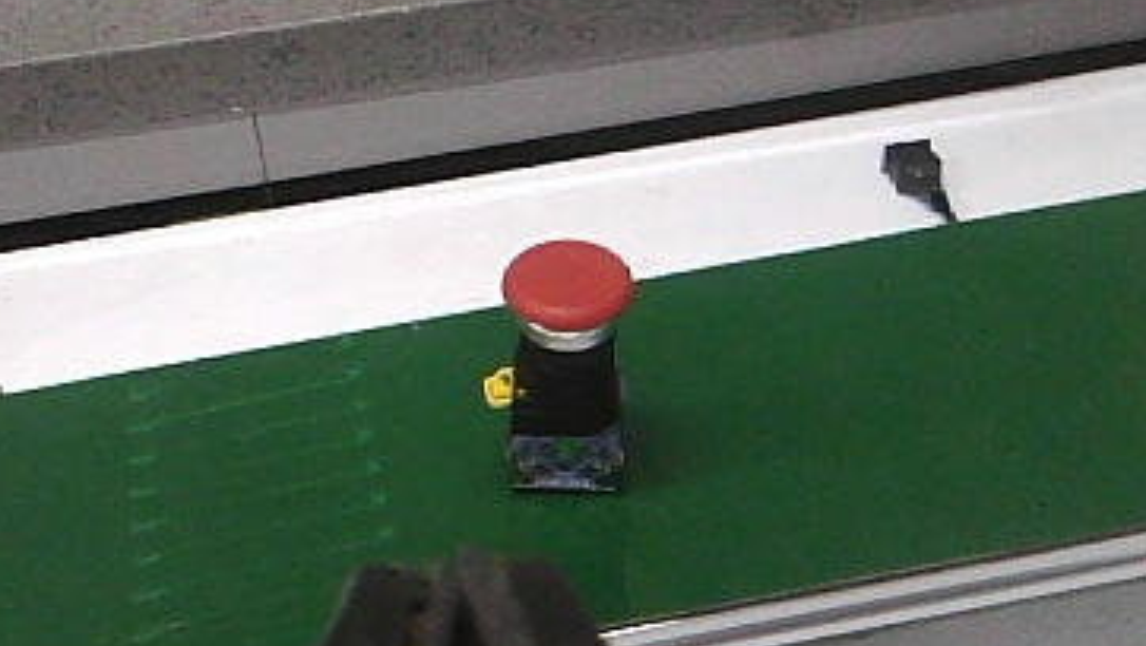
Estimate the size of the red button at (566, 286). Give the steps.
Real size ≈ 3.6 cm
Endpoints: (504, 286), (631, 286)
Size in pixels = 631 - 504 = 127 px
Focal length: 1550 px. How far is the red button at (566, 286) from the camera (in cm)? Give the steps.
Distance = focal length * real size / size in pixels = 1550 * 3.6 / 127 = 43.9 cm
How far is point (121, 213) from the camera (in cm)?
72.4
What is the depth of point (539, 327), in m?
0.44
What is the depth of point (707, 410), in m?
0.50
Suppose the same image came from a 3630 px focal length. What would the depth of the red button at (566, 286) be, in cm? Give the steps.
Distance = focal length * real size / size in pixels = 3630 * 3.6 / 127 = 102.9 cm
